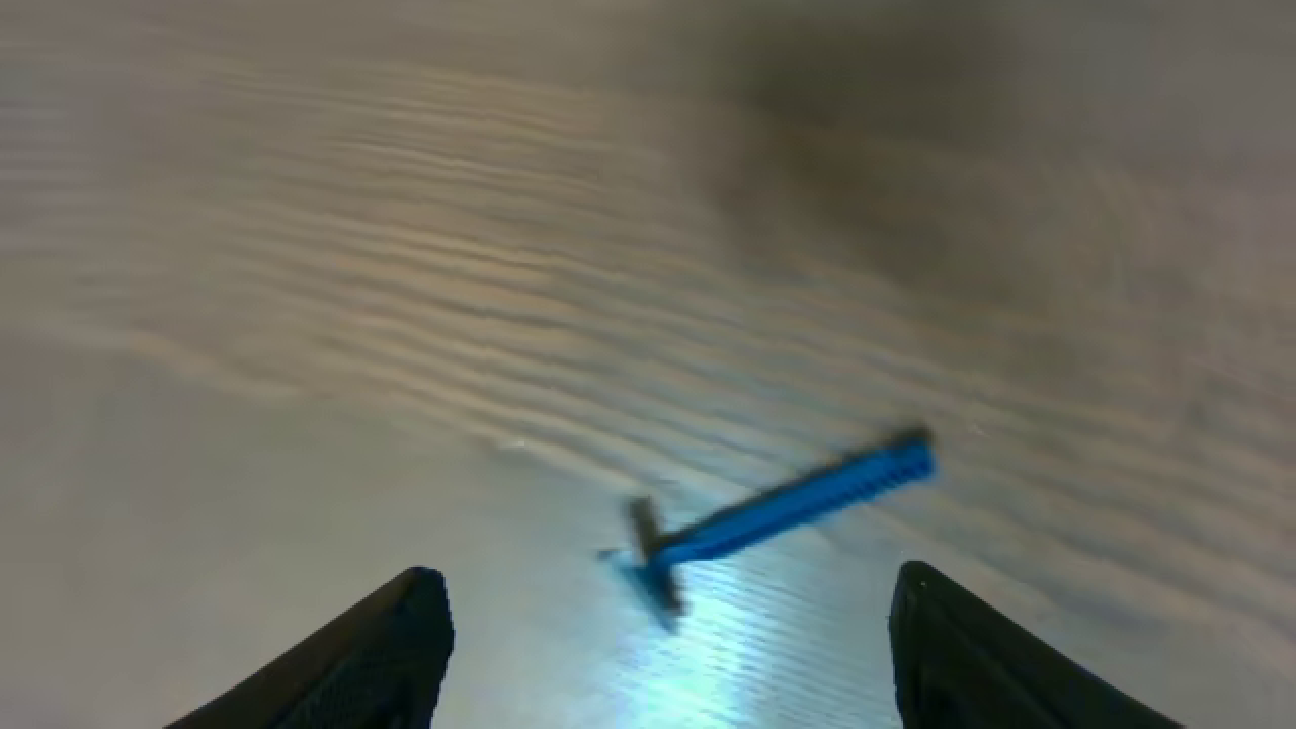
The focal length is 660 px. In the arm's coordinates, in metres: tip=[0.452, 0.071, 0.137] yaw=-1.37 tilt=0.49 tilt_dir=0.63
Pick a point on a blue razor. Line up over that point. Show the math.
Blue razor: at (780, 515)
Where the gripper would land: (735, 455)
Error right in the picture: about 0.016 m
Error up in the picture: about -0.021 m
Picture right, in the arm's axes = (cos(yaw), sin(yaw)) = (cos(-1.37), sin(-1.37)) = (0.199, -0.980)
Picture up, in the arm's axes = (-sin(yaw), cos(yaw)) = (0.980, 0.199)
Move = error right * picture right + error up * picture up = 0.016 * (0.199, -0.980) + (-0.021) * (0.980, 0.199) = (-0.017, -0.020) m
Target = tip + move = (0.452, 0.071) + (-0.017, -0.020) = (0.435, 0.051) m
Distance to move = sqrt((-0.017)^2 + (-0.020)^2) = 0.026 m
Lined up to begin with (within 0.02 m)? 0.026 >= 0.02, so no
